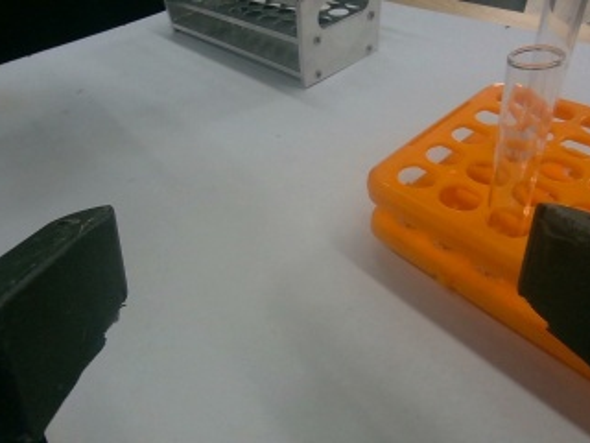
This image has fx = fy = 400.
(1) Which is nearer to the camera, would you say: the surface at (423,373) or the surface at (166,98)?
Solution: surface at (423,373)
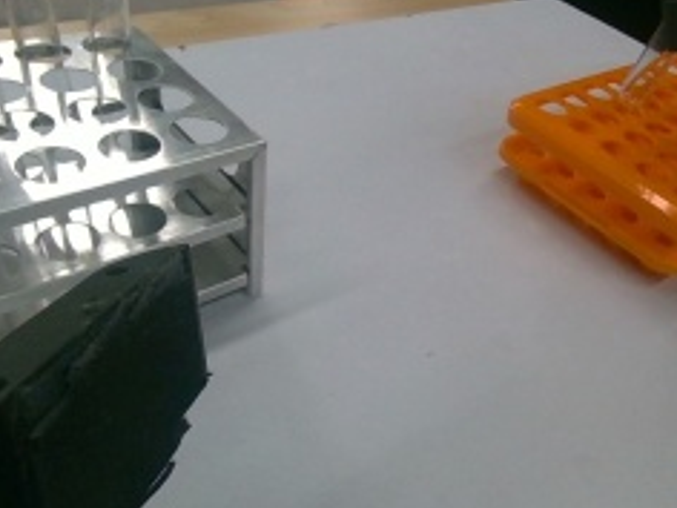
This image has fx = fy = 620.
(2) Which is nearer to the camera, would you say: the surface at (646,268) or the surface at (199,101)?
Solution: surface at (199,101)
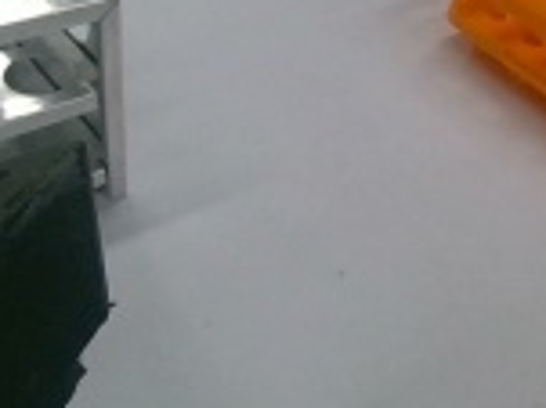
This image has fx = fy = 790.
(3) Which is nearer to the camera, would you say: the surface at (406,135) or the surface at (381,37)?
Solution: surface at (406,135)
